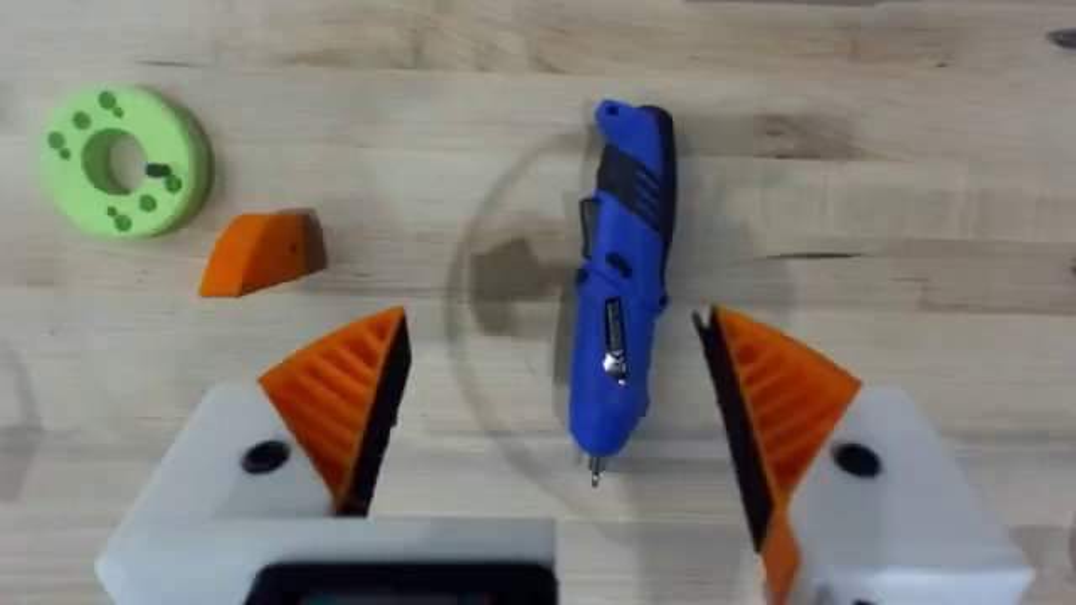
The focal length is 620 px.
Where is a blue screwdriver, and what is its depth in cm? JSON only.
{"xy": [629, 209], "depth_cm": 34.0}
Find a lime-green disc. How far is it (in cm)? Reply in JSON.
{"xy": [110, 111], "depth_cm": 34.9}
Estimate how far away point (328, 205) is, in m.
0.376
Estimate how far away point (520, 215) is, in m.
0.377
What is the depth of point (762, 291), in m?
0.383
